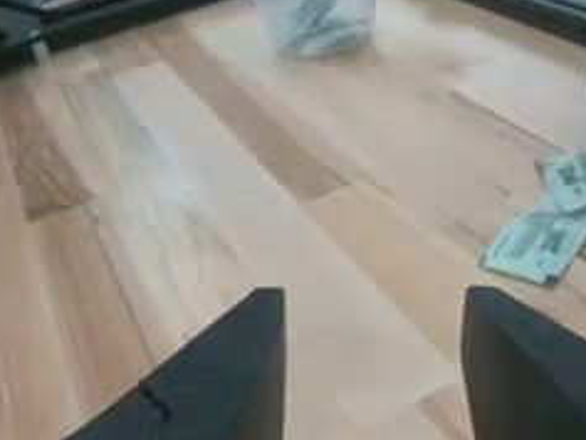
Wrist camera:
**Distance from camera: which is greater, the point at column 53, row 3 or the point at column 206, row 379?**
point at column 53, row 3

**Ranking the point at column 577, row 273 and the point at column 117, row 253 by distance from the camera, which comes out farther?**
point at column 117, row 253

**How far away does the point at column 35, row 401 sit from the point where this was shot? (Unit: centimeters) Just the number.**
32.9

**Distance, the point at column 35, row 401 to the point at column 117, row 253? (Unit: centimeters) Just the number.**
10.0

